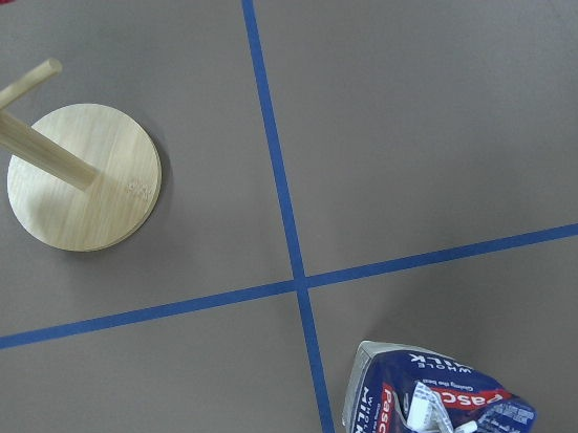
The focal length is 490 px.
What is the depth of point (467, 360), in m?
0.41
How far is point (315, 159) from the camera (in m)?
0.43
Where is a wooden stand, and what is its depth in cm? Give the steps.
Pixel: (85, 168)
Edge pixels: (20, 223), (110, 108)
Span in pixels = √((110 - 20)² + (223 - 108)²) = 146 px
Real span ≈ 12.2 cm
Depth = focal length · real span / span in pixels = 490 · 12.2 / 146 = 40.9 cm
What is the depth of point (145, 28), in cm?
44.2
